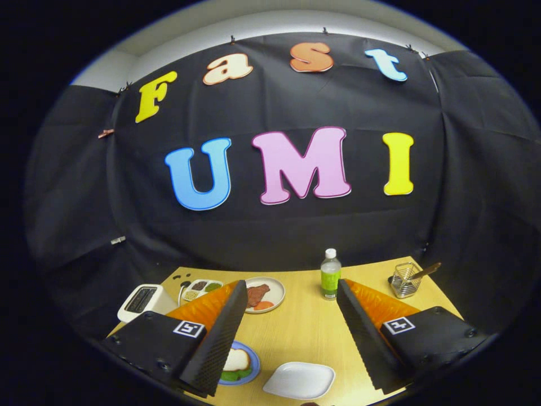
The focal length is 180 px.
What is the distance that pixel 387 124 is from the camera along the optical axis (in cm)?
55.3

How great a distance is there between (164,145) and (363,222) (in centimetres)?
96.7

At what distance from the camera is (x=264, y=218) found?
724 mm

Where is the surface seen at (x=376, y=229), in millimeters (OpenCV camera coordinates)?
(428, 121, 659)

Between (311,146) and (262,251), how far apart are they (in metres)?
0.518

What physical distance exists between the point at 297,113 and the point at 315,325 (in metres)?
0.805

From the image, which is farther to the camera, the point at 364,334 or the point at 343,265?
the point at 343,265

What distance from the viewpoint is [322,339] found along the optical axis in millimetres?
337

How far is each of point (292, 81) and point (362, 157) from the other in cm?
44.5

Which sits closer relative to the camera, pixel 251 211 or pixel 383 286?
pixel 383 286

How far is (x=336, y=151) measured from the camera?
0.614 metres

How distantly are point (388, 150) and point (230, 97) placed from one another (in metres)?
0.677

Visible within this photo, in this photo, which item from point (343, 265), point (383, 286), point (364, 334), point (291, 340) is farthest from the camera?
point (343, 265)

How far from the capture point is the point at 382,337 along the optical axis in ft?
0.177

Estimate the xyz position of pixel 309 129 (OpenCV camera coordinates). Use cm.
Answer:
(13.5, -30.7, 61.4)

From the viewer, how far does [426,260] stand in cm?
64.6

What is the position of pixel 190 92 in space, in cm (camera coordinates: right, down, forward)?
(-39.5, -59.1, 65.7)

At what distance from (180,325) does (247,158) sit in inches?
26.33

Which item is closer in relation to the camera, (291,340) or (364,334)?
(364,334)

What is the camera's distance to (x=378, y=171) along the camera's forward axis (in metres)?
0.606

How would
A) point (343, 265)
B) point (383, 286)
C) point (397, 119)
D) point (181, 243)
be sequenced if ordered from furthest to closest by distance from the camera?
1. point (181, 243)
2. point (343, 265)
3. point (397, 119)
4. point (383, 286)

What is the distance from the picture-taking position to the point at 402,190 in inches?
23.82

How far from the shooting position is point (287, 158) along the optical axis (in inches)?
25.63
